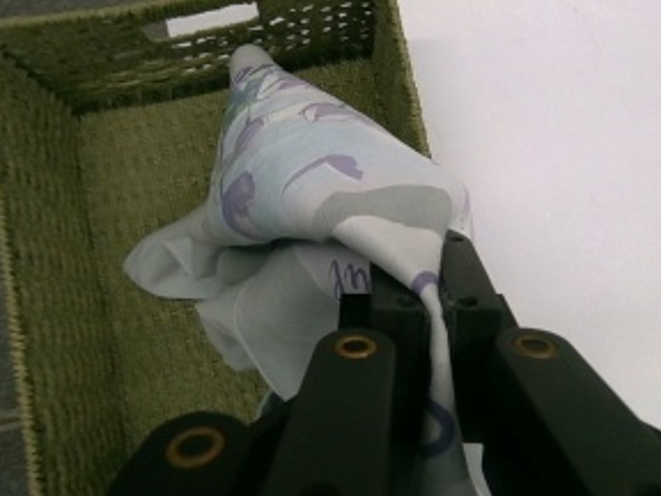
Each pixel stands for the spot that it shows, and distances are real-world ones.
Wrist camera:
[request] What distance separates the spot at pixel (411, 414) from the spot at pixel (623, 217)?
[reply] Straight line: 40.3 centimeters.
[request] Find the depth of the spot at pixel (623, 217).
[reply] The camera is 40.5 centimeters from the spot at pixel (623, 217).
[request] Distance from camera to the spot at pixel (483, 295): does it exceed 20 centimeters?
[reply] no
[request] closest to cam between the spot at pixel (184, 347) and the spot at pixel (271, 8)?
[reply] The spot at pixel (271, 8), I think.
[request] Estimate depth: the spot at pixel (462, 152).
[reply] 41.0 centimeters or so.
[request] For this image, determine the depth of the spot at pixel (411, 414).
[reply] Around 8.2 centimeters.
